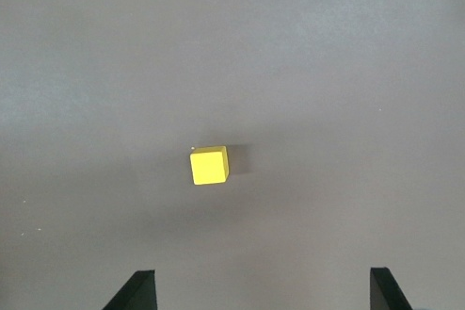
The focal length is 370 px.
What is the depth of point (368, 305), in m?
0.653
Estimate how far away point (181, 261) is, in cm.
63.9
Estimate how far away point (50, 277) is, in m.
0.649
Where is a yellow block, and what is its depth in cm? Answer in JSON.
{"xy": [208, 160], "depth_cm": 54.5}
